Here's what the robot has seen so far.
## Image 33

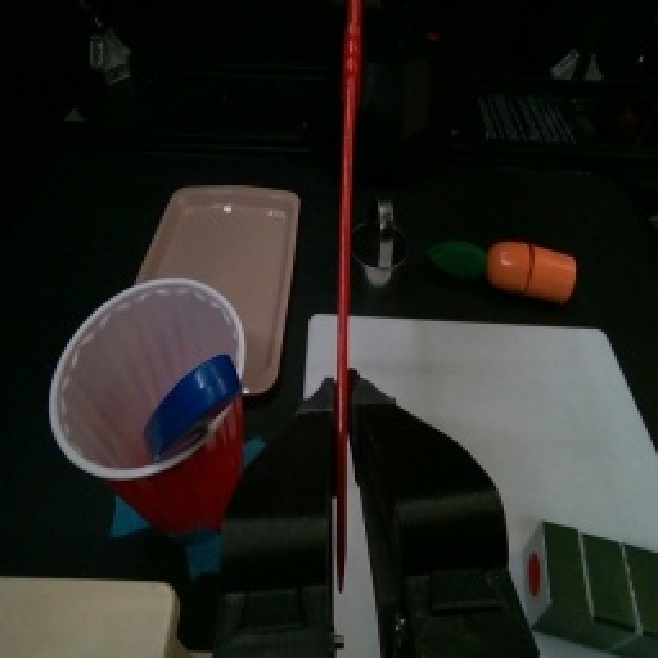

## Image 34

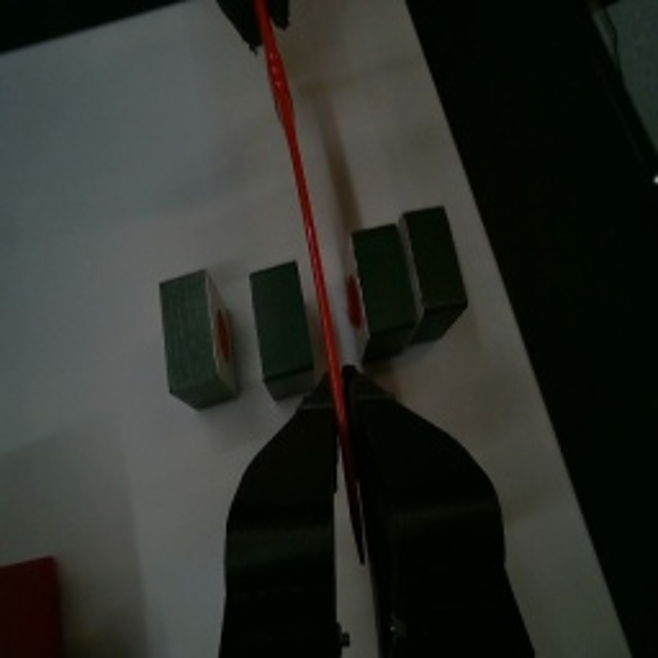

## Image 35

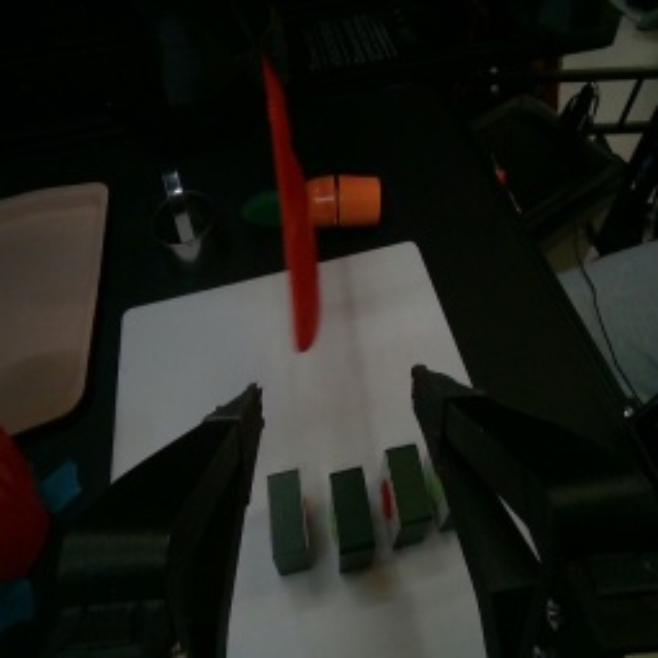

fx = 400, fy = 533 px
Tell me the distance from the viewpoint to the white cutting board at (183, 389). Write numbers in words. Twenty-nine centimetres.
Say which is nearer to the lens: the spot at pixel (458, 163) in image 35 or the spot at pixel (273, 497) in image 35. The spot at pixel (273, 497) in image 35.
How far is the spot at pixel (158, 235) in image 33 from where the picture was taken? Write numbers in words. Thirty-seven centimetres.
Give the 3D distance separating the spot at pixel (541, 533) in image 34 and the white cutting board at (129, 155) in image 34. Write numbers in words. Twenty-three centimetres.
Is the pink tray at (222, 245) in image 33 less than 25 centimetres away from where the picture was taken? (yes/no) No.
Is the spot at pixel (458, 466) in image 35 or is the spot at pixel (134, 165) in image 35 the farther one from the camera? The spot at pixel (134, 165) in image 35.
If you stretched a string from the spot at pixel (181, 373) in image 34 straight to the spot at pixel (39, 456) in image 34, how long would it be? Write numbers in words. Eight centimetres.
